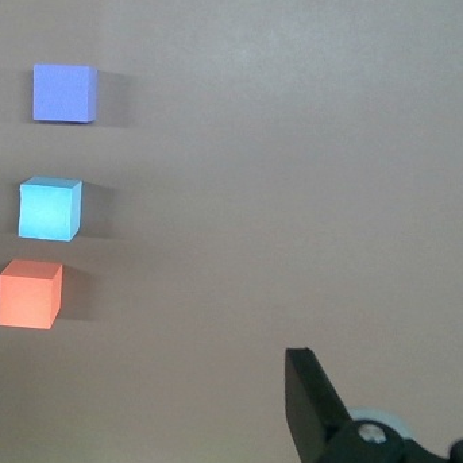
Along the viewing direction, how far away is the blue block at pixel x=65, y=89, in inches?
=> Around 22.1 in.
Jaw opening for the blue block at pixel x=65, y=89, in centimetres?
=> Close to 6.6 cm.
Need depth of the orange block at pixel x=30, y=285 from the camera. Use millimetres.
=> Roughly 593 mm.
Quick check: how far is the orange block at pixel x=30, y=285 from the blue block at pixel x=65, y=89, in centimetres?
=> That's roughly 22.5 cm.
